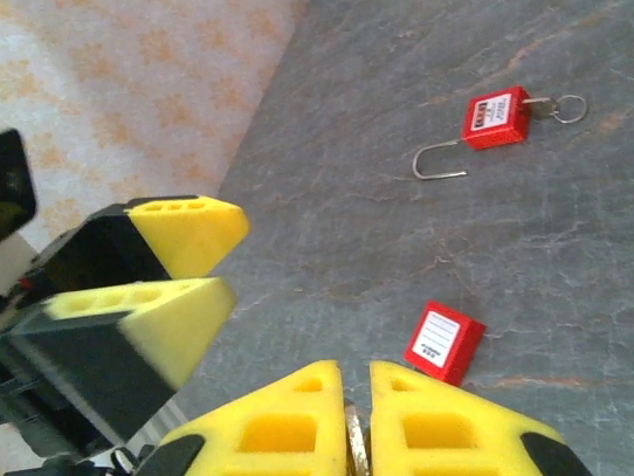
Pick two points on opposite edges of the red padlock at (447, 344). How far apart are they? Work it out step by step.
True size ≈ 4.1 cm
Opposite edges: (415, 330), (473, 356)
Size in the image = sqrt((473 - 415)^2 + (356 - 330)^2) = 64 px
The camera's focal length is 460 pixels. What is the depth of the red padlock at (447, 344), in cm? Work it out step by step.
Depth = focal length * true size / size in the image = 460 * 4.1 / 64 = 29.5 cm
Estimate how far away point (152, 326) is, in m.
0.160
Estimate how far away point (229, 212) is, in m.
0.246
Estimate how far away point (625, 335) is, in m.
0.245
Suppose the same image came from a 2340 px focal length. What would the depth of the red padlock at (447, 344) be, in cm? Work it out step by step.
Depth = focal length * true size / size in the image = 2340 * 4.1 / 64 = 149.9 cm
